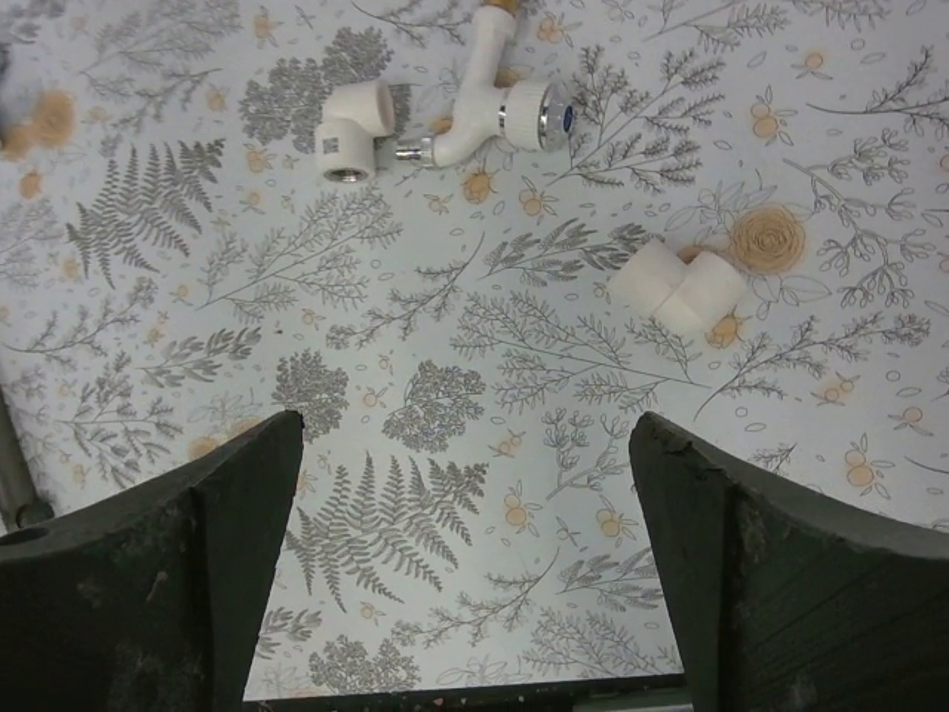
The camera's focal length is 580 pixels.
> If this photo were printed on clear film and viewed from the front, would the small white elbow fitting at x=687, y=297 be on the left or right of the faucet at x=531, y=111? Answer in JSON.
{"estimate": "right"}
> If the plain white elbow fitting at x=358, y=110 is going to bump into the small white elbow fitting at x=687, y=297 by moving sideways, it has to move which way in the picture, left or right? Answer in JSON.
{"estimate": "right"}
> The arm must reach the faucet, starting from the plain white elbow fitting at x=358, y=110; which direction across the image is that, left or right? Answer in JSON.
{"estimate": "right"}
